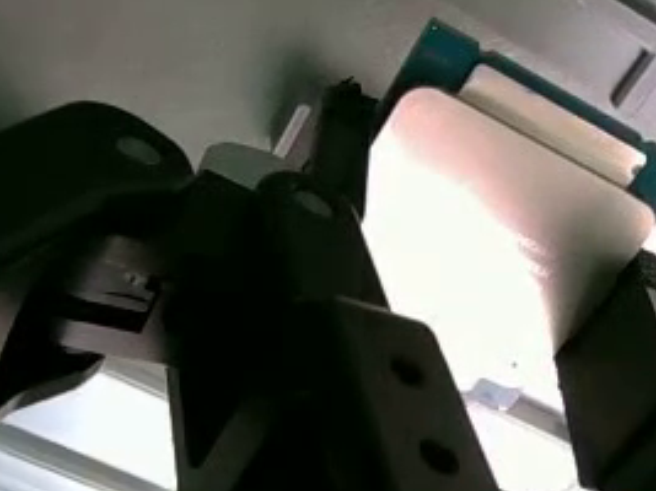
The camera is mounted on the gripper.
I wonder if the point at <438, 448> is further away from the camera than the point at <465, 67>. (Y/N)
N
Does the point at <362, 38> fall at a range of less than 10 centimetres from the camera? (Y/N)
N
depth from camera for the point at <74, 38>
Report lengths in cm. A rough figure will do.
around 20 centimetres
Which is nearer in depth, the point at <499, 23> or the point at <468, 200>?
the point at <468, 200>
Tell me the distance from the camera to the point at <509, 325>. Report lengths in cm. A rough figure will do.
around 16 centimetres
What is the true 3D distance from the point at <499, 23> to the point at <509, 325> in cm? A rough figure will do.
around 6 centimetres
